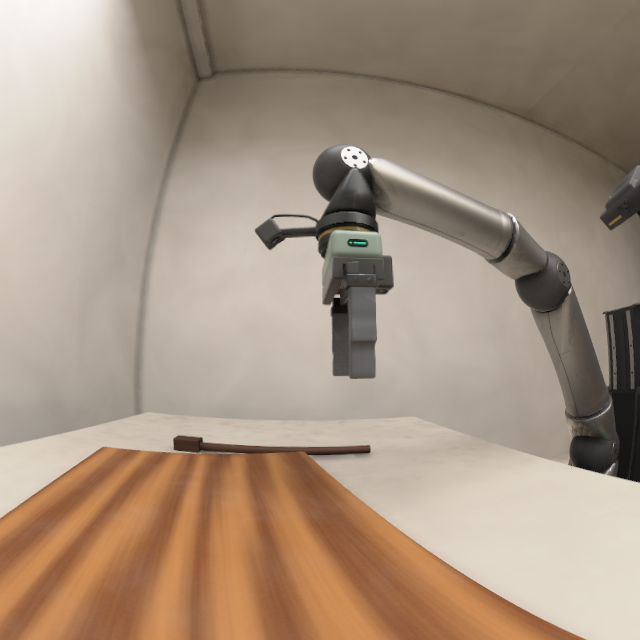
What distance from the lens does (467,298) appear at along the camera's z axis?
4.250 feet

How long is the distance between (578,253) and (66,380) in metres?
2.548

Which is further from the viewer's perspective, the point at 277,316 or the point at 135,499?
the point at 277,316

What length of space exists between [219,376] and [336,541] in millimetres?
1042

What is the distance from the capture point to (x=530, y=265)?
0.371m

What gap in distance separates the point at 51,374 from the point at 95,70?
0.921 metres

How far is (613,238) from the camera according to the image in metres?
1.516

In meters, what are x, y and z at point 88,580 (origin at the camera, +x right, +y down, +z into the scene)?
(-0.135, 0.152, 0.095)

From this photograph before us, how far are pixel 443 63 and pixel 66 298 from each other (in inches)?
86.43

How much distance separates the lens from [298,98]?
1.414 meters

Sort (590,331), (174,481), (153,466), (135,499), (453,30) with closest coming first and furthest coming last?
(135,499) → (174,481) → (153,466) → (453,30) → (590,331)

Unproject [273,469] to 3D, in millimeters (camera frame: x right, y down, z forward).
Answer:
(-61, 197, 371)

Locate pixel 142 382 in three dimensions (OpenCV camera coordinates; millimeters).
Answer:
(-735, 259, 1113)

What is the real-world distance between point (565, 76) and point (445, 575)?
99.00 inches

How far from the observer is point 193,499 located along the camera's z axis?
0.251m

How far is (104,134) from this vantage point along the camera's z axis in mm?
712

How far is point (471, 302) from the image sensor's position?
1294 millimetres

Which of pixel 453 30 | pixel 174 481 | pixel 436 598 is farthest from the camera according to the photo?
pixel 453 30

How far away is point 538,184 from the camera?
1.484 meters

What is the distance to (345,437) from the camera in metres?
0.669

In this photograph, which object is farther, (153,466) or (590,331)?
(590,331)

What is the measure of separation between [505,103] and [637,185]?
1.898 meters

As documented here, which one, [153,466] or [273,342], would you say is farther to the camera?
[273,342]
